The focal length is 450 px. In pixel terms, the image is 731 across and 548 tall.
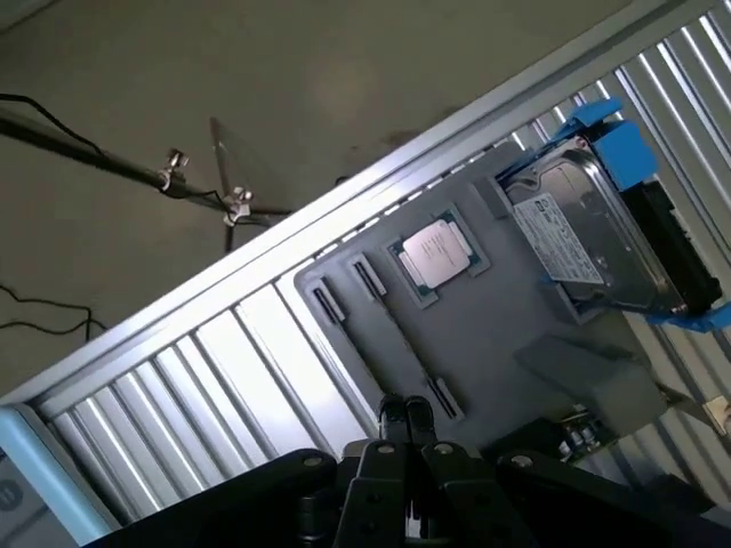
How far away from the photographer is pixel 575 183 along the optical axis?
0.222m

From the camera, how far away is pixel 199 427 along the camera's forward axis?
36.1 centimetres

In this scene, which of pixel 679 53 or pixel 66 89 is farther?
pixel 66 89

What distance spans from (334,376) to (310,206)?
137 mm

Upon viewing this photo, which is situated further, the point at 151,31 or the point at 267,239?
the point at 151,31

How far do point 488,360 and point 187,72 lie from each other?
3.960ft

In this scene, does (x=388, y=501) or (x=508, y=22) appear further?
(x=508, y=22)

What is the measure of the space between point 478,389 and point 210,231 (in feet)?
3.429

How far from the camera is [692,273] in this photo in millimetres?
201

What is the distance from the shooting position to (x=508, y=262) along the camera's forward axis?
0.348 metres

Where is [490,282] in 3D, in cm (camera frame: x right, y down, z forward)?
(9.7, 0.3, 34.8)

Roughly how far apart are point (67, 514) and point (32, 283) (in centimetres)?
117.3

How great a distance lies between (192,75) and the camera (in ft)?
3.962

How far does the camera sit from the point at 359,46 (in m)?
1.212

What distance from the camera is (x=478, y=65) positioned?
3.972ft

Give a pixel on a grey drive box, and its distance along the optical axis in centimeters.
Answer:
(585, 234), 24.1 centimeters

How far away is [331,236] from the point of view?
356mm

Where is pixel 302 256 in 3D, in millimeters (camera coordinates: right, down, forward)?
(-50, -18, 357)

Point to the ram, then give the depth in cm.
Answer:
[579, 432], 28.8 cm

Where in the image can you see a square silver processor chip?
(436, 255)
